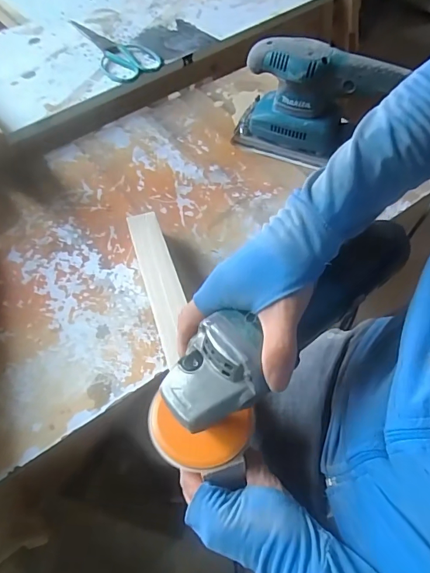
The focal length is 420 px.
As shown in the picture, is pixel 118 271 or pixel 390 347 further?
pixel 118 271

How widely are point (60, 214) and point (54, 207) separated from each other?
0.02m

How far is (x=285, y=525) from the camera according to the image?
34.0cm

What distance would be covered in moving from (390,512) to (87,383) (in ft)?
1.09

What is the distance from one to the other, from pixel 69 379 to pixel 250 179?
401mm

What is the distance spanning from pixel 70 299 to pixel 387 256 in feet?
1.26

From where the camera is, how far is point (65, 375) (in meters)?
0.49

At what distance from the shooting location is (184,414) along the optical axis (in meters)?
0.32

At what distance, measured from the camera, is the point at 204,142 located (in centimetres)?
71.5

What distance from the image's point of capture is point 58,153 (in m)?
0.69

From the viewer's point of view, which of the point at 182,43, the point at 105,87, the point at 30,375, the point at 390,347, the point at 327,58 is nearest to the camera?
the point at 390,347

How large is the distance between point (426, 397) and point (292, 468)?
0.20 m

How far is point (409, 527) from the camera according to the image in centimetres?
30.4

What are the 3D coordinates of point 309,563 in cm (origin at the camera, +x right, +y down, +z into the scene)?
(7.3, 21.5, 32.2)

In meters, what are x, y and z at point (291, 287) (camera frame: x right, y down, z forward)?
(0.056, 0.001, 0.311)

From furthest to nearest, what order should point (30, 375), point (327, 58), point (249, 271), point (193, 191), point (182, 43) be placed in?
point (182, 43) → point (193, 191) → point (327, 58) → point (30, 375) → point (249, 271)

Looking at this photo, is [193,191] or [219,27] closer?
[193,191]

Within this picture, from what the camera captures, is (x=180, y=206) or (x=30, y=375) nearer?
(x=30, y=375)

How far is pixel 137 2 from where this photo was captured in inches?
35.78

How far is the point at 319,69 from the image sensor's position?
57.4 centimetres

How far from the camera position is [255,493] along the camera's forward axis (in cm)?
35.5

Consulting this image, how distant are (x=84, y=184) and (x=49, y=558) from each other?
887 millimetres

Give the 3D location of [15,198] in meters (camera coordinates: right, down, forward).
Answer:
(-0.304, -0.134, 0.643)
